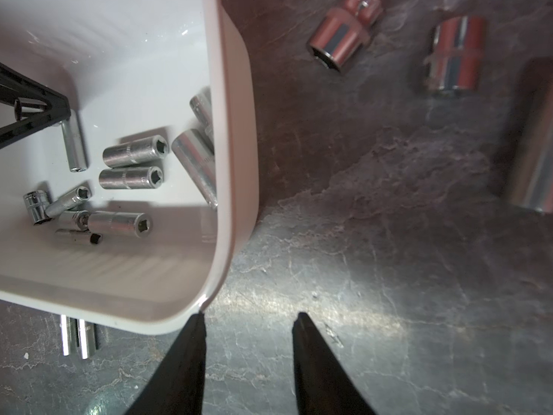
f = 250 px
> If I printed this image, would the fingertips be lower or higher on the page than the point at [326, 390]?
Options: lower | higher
higher
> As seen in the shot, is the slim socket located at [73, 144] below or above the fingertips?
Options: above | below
above
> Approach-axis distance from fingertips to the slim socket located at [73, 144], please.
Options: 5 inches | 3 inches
5 inches
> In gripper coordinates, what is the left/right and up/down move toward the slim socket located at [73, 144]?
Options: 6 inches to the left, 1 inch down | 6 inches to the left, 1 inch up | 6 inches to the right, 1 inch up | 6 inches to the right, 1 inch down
6 inches to the left, 1 inch up
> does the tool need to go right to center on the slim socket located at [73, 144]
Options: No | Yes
No
